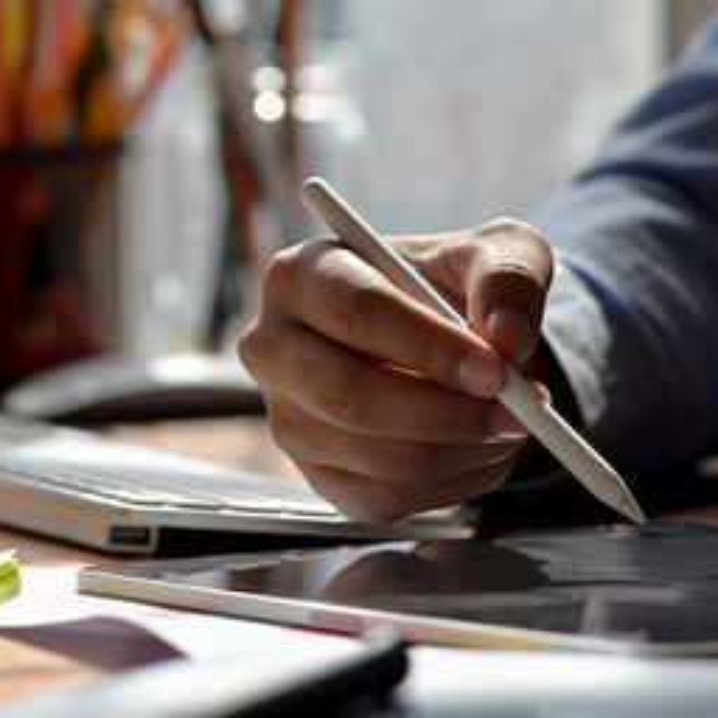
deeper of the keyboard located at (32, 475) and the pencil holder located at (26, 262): the pencil holder
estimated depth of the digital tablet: 24.6 inches
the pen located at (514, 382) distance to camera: 27.1 inches
